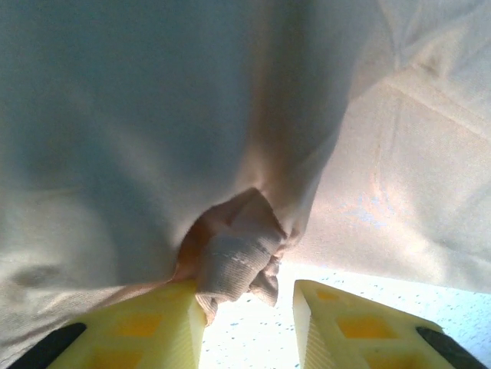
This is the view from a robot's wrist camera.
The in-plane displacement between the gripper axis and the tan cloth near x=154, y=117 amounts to 2.7cm left and 5.2cm up.
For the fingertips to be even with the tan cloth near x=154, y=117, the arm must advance 1.4cm.
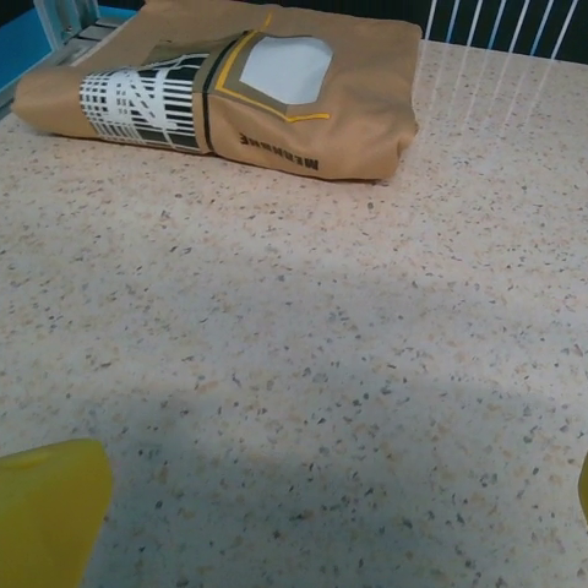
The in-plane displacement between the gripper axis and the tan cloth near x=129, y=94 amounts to 10.8cm left and 5.4cm up.
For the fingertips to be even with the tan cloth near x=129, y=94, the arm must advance 18.4cm.
